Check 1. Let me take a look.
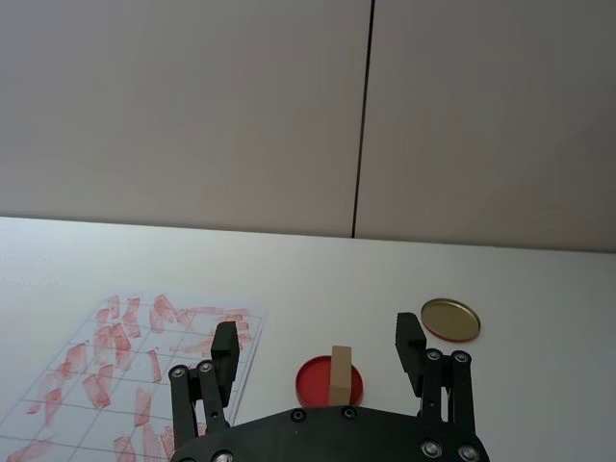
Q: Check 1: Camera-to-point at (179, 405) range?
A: 0.138 meters
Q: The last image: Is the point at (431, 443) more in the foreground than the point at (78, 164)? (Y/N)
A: Y
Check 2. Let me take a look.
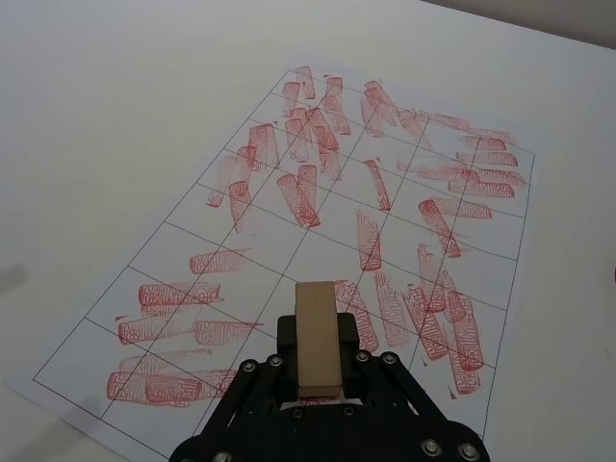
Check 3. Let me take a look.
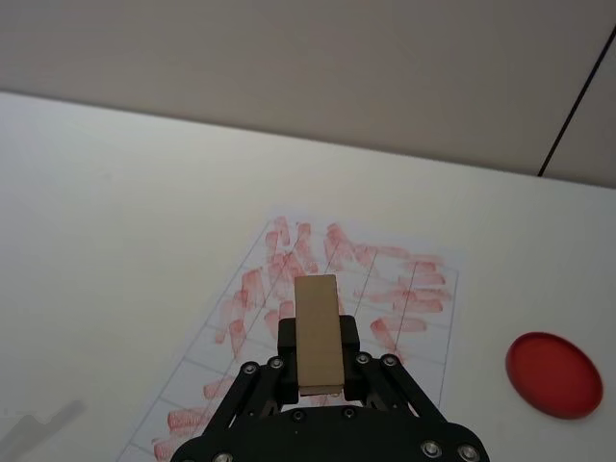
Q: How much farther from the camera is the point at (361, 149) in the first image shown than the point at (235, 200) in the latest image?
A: 0.093 meters
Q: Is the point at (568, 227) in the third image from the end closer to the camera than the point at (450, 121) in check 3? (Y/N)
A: N
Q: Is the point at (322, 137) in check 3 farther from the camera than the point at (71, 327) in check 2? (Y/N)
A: Y
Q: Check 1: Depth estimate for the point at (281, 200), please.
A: 0.567 meters
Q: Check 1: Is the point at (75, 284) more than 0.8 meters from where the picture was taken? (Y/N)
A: N
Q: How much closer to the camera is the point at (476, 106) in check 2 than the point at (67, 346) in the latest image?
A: 0.045 meters
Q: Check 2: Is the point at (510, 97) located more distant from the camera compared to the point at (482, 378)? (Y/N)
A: Y
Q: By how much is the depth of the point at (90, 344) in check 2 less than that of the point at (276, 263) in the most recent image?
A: 0.181 meters
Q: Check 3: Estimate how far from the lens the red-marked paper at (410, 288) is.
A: 0.364 meters
